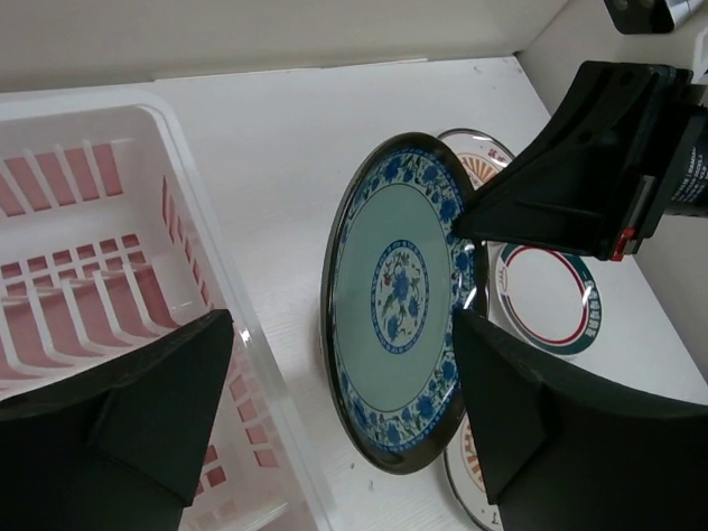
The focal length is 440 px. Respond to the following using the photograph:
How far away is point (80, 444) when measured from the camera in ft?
0.22

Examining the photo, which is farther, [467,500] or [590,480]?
[467,500]

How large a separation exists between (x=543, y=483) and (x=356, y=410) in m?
0.11

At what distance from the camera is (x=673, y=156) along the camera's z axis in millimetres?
218

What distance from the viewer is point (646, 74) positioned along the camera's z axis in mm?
210

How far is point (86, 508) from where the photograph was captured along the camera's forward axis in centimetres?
7.1

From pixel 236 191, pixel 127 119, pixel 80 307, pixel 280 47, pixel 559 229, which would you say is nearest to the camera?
pixel 559 229

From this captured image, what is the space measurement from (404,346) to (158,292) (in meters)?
0.26

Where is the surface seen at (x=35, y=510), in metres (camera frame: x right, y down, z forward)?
(-0.045, 0.035, 0.062)

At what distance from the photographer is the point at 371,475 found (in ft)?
1.45

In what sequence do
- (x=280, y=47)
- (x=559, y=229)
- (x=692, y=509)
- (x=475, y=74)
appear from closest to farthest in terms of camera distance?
(x=692, y=509) < (x=559, y=229) < (x=280, y=47) < (x=475, y=74)

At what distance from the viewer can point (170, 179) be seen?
0.35 m

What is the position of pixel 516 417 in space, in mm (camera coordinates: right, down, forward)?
(32, 30, 86)

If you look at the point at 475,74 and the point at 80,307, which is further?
the point at 475,74

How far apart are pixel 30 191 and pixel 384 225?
1.101 feet

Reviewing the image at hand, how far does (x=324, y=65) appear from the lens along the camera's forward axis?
2.063ft

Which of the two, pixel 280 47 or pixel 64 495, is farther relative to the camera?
pixel 280 47

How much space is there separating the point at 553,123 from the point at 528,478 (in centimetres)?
22.1

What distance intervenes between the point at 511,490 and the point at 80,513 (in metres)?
0.08

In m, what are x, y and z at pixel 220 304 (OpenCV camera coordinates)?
(-0.098, 0.028, 0.322)

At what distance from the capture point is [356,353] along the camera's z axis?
0.605 ft

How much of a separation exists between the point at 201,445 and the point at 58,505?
5.4 cm

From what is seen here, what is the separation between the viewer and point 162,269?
1.268ft
